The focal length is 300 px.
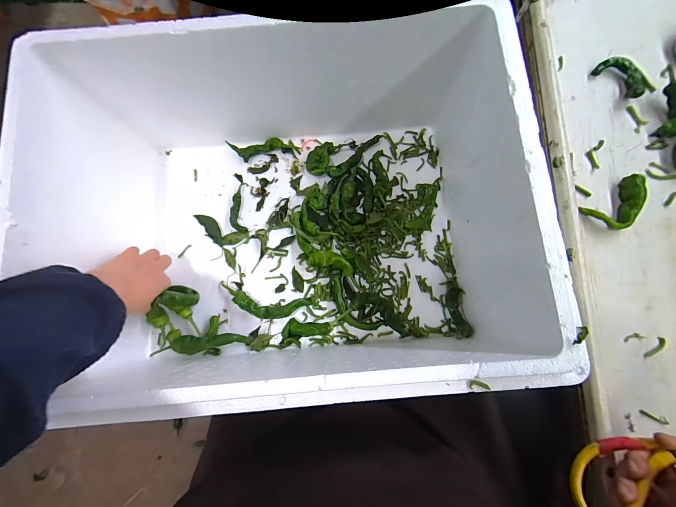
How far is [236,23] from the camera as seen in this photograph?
0.36 metres

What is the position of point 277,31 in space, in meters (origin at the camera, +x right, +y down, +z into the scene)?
(-0.073, -0.266, 0.364)

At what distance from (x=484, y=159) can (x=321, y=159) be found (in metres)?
0.28

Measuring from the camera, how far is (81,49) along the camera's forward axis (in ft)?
1.22

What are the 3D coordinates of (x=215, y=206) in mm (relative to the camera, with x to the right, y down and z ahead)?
(-228, -87, 566)

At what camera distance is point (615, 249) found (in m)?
0.39

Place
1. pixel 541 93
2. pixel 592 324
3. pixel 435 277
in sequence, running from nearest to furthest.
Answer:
pixel 592 324 → pixel 541 93 → pixel 435 277

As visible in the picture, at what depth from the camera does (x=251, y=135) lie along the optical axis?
0.57 metres

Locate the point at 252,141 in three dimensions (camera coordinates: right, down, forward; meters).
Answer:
(-0.162, -0.212, 0.575)

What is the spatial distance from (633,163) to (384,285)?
1.248 ft

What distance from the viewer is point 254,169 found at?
0.58m

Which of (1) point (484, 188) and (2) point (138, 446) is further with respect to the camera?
(2) point (138, 446)

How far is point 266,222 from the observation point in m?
0.56

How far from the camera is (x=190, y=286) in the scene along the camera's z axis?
0.54m

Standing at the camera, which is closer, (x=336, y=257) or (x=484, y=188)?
(x=484, y=188)

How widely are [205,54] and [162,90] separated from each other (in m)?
0.12

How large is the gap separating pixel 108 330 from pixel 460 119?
534 mm

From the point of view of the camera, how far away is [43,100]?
1.199 ft

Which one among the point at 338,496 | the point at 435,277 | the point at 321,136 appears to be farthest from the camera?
the point at 321,136

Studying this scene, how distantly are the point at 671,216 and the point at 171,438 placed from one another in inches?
55.74

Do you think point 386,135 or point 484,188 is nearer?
point 484,188

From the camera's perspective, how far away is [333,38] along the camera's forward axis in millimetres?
379

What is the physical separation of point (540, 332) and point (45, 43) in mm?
651
